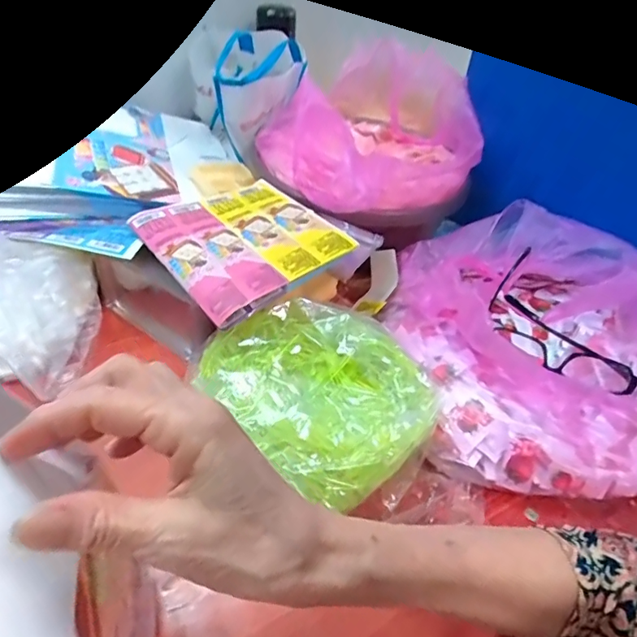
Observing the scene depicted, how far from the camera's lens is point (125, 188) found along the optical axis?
1.931 ft

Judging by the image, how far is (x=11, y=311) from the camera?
44.1 cm

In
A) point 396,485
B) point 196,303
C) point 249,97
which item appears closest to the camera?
point 396,485

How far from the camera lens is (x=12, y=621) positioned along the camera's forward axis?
16.7cm

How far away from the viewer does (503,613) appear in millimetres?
246

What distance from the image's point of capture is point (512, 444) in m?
0.404

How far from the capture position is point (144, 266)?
48.5 cm

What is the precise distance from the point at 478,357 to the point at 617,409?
4.83 inches

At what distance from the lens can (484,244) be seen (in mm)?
584

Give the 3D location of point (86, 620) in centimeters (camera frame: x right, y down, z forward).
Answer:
(-9.0, 11.7, 19.1)

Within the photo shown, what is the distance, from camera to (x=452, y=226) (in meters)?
0.791

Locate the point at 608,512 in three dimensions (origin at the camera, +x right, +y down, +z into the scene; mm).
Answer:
(244, 163, 417)

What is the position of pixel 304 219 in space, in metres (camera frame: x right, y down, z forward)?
(-0.015, -0.105, 0.526)

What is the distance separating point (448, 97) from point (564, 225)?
0.238 meters

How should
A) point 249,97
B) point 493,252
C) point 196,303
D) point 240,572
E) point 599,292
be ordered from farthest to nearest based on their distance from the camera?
point 249,97 > point 493,252 > point 599,292 > point 196,303 > point 240,572

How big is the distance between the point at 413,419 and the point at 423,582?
0.182 m

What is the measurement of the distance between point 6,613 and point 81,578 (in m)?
0.032

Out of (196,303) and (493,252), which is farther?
(493,252)

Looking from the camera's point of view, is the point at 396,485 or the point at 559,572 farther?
the point at 396,485

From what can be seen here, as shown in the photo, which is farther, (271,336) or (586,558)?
(271,336)

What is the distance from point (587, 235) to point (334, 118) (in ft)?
0.996

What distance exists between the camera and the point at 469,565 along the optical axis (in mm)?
236

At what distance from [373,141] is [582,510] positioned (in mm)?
576
